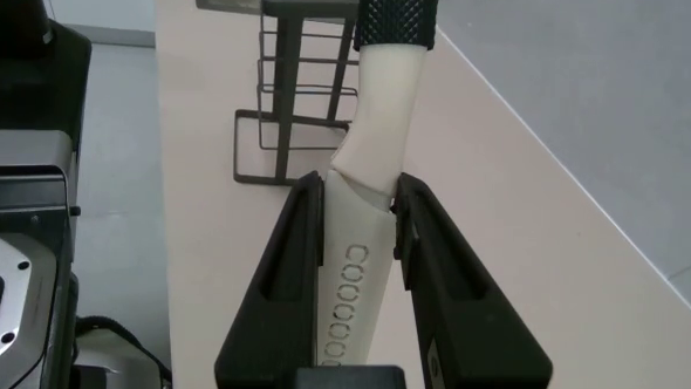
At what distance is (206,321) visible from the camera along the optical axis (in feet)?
0.959

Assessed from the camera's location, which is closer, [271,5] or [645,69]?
[271,5]

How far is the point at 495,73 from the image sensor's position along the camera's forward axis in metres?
0.647

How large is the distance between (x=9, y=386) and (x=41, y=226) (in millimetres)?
129

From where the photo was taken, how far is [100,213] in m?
1.208

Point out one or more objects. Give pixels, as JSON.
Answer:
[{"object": "rack", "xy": [300, 66]}, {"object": "knife", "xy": [378, 124]}]

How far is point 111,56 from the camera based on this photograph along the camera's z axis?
1713 millimetres

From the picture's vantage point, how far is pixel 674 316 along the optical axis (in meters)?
0.380

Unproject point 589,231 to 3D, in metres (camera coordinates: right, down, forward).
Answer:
(0.272, 0.041, 0.432)

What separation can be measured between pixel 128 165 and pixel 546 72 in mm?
1319

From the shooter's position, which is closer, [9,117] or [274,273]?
[274,273]

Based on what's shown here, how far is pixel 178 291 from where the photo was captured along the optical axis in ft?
1.000

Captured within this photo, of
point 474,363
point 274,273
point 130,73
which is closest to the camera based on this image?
point 474,363

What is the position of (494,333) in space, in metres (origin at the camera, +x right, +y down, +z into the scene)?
(0.028, 0.026, 0.072)

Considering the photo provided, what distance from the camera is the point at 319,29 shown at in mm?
622

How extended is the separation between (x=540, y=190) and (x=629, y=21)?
11.02 inches

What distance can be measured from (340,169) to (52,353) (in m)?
0.306

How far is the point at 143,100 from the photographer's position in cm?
155.8
